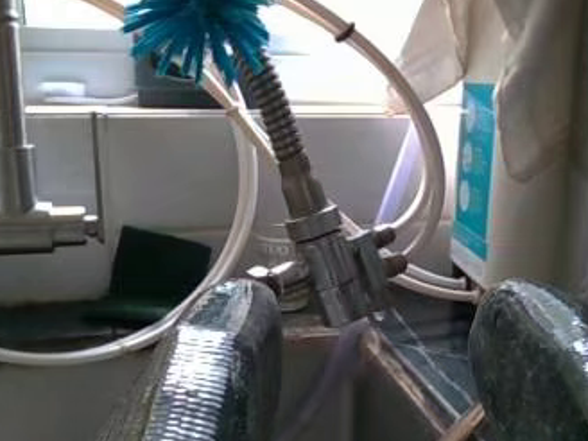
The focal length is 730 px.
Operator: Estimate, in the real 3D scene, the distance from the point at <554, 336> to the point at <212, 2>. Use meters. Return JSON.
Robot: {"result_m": 0.235}
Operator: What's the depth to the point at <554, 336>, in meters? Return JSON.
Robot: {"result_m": 0.077}
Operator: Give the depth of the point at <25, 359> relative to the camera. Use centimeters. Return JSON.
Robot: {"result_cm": 40.2}
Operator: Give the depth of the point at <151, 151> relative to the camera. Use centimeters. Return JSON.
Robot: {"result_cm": 47.1}
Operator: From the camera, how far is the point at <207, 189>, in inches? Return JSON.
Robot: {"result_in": 19.0}
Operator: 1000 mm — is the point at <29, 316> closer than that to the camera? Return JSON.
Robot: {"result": true}
